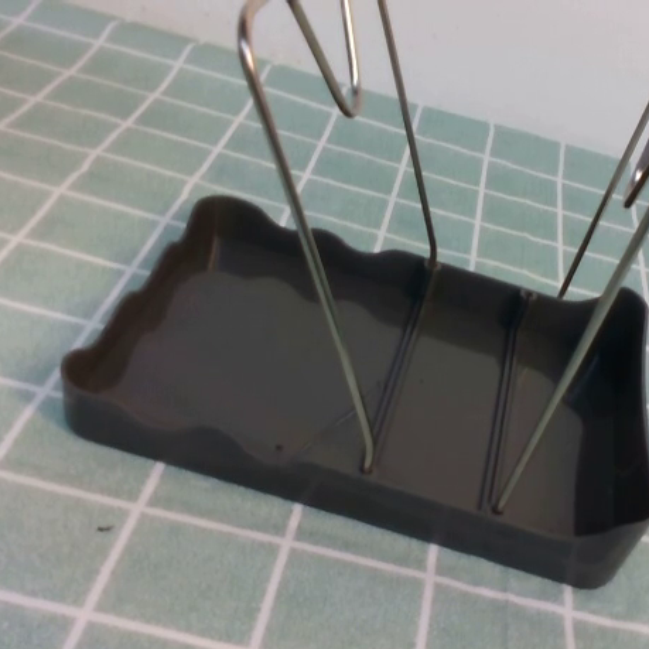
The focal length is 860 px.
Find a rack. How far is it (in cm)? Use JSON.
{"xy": [234, 341], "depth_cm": 40.4}
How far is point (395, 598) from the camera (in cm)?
31.0
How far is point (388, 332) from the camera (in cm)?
43.8
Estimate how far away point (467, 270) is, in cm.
45.4
